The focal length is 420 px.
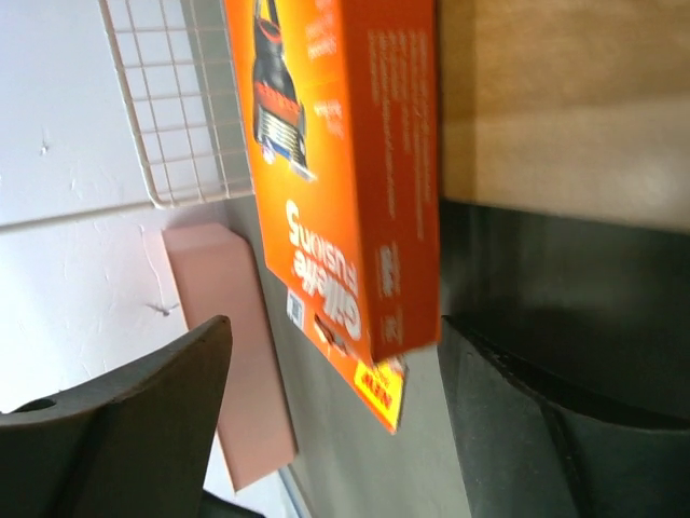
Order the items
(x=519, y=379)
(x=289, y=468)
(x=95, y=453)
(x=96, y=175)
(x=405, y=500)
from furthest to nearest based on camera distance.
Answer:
(x=289, y=468) > (x=96, y=175) > (x=405, y=500) > (x=519, y=379) > (x=95, y=453)

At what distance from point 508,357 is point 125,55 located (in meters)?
0.61

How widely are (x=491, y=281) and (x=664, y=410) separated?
50 millimetres

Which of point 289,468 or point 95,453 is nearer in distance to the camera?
point 95,453

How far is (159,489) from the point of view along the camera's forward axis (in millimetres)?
88

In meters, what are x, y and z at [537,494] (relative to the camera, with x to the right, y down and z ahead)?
(0.034, 0.041, 0.074)

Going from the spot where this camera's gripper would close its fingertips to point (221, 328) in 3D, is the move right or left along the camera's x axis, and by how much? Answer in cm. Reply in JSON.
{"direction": "left", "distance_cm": 3.5}

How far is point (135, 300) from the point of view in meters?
0.62

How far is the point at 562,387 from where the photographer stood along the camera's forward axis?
8.4 cm

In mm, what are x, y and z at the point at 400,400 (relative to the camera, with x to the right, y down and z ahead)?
(17, 41, 126)

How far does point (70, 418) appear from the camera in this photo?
2.42 inches

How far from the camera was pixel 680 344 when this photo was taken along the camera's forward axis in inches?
3.07

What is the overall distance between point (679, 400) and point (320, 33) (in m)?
0.11

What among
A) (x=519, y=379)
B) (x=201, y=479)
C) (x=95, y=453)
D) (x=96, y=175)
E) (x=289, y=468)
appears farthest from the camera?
(x=289, y=468)

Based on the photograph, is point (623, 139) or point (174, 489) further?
point (174, 489)

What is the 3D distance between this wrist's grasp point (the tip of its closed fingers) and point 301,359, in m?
0.23

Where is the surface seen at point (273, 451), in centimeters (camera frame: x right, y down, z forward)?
(-8.5, 22.4, 49.9)

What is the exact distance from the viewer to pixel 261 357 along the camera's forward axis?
0.47 m

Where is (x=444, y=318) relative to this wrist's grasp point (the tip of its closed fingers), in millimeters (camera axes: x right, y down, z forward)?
(36, -2, -12)

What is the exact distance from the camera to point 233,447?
470 millimetres

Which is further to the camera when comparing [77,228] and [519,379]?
[77,228]

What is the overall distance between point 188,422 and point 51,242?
1.887 feet

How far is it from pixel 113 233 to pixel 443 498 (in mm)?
561

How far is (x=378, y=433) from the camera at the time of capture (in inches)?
9.50

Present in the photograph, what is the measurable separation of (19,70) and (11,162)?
4.29 inches

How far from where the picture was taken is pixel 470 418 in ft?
0.36

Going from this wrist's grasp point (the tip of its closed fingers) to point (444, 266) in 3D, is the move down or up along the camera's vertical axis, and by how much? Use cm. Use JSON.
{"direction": "up", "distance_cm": 1.9}
